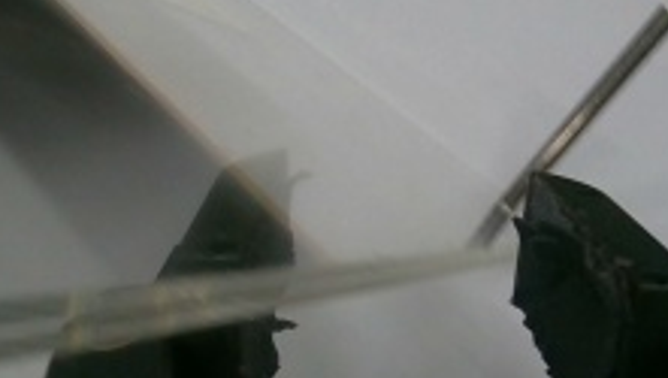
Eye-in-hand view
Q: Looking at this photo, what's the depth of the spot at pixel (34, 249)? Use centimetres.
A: Roughly 16.2 centimetres from the viewpoint.
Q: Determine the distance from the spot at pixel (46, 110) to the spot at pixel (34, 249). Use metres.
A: approx 0.052 metres
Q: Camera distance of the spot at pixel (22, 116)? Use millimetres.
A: 192 millimetres or so.
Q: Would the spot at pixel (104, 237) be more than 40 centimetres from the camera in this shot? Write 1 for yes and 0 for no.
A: 0
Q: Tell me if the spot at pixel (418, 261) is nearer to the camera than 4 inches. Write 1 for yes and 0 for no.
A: 0
